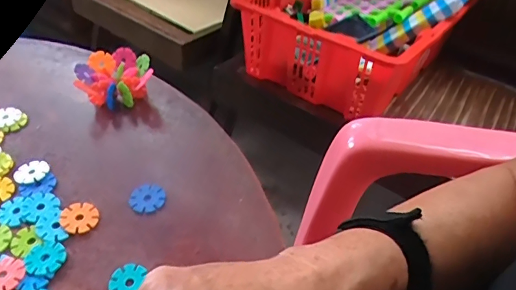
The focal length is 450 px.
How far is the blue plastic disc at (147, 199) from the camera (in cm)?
41.8
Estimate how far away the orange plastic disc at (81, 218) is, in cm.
40.0
